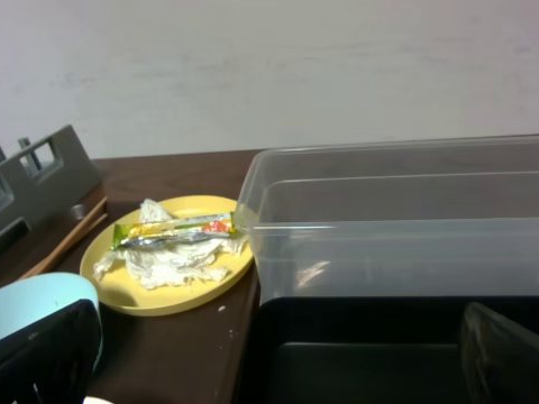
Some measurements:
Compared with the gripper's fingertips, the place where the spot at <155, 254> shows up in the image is higher.
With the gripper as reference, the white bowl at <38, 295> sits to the left.
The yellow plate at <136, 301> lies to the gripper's left.
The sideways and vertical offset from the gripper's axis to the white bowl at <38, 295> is 8.2 in left and 5.4 in down.
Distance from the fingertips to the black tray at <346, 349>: 8.0 in.
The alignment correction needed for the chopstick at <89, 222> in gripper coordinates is 9.1 in left and 5.5 in down.
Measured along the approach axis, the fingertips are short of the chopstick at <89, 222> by 12.7 in.
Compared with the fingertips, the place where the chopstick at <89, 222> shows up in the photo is higher.
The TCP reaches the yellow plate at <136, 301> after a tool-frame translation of 5.0 in left, 5.9 in down and 7.5 in forward.
